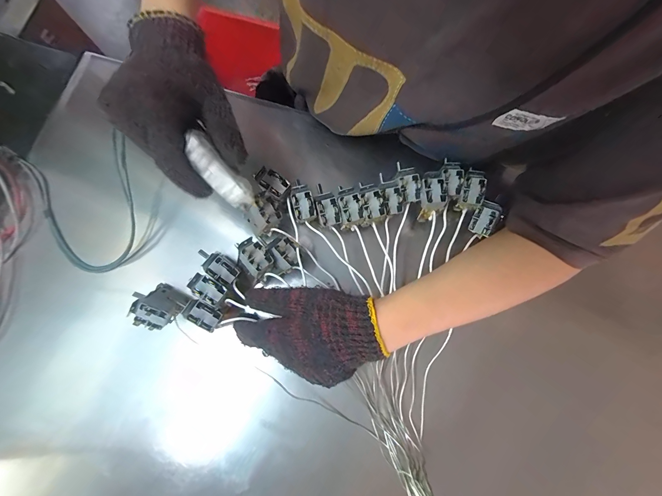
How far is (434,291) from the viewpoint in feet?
0.935

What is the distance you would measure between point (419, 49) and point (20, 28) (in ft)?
2.592

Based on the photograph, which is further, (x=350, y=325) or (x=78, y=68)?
(x=78, y=68)

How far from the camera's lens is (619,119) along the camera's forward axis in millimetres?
241

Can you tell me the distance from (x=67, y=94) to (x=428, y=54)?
0.497 metres

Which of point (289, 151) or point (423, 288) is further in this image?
point (289, 151)

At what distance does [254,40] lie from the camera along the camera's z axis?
0.893 m

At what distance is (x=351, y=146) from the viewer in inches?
16.77

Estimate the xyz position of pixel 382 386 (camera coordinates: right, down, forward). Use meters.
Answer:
(0.059, 0.161, 0.337)

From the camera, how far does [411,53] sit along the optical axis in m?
0.220

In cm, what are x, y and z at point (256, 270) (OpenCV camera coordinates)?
(-7.6, 2.3, 30.1)

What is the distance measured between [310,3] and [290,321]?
273 millimetres

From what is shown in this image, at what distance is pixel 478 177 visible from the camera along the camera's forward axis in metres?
0.328

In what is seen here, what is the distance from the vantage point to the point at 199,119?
250 mm

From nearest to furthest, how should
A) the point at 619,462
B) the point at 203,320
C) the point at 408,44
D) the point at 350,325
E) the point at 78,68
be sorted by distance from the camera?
the point at 408,44 < the point at 350,325 < the point at 203,320 < the point at 78,68 < the point at 619,462

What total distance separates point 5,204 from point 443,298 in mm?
572

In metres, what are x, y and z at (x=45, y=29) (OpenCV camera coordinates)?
(-0.589, -0.449, 0.606)

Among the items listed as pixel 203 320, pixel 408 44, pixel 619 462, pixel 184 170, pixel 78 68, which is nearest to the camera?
pixel 408 44

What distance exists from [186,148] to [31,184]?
1.091 feet

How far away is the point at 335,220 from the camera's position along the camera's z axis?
1.071 ft

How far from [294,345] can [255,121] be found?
0.323m

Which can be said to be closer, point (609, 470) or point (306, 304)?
point (306, 304)

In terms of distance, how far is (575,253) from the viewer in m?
0.294
